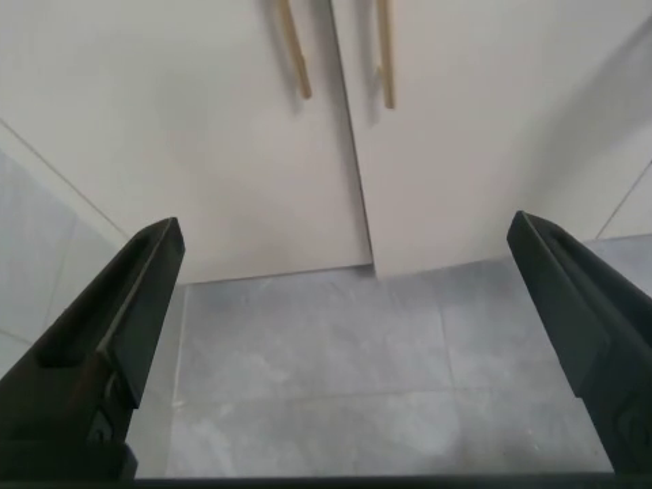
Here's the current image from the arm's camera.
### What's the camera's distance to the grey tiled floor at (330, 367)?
approximately 90.8 cm

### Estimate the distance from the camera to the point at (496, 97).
approximately 53.8 cm

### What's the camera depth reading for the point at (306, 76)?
approximately 48.4 cm

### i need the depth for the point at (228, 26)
approximately 44.6 cm

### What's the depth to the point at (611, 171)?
approximately 66.3 cm

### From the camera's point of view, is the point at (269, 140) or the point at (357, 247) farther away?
the point at (357, 247)

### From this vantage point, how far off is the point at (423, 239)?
approximately 82.2 cm

